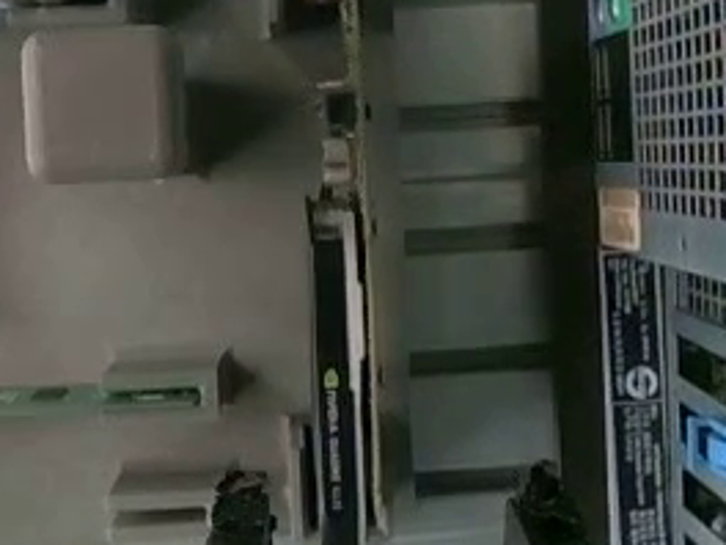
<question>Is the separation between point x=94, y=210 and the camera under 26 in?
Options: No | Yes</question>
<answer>Yes</answer>
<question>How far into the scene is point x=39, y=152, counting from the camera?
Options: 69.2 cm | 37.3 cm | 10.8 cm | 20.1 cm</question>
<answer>20.1 cm</answer>
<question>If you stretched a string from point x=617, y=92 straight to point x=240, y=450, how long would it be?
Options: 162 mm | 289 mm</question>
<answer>162 mm</answer>
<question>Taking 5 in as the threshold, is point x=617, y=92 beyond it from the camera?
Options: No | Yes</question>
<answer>Yes</answer>
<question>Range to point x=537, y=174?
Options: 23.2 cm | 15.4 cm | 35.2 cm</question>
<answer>35.2 cm</answer>
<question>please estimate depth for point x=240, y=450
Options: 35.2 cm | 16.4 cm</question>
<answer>35.2 cm</answer>
